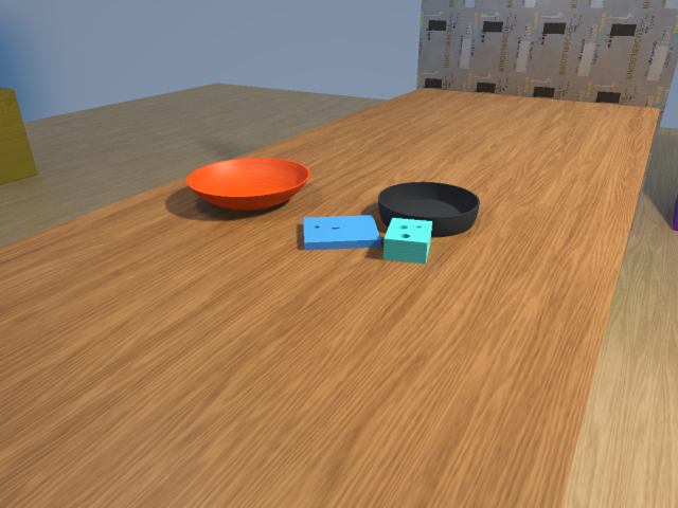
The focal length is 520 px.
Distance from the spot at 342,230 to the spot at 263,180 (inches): 9.1 inches
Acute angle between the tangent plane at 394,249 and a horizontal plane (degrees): 90°
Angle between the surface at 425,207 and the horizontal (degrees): 0°
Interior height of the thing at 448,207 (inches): 1.0 inches
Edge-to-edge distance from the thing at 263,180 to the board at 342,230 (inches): 1.8 inches
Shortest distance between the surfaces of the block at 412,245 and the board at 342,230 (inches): 0.3 inches
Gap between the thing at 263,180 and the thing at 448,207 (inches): 4.2 inches
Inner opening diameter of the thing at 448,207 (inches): 5.1 inches
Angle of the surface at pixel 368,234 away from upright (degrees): 89°
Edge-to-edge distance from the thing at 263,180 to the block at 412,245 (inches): 5.9 inches
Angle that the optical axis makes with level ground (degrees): 27°
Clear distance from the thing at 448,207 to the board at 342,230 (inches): 0.4 inches
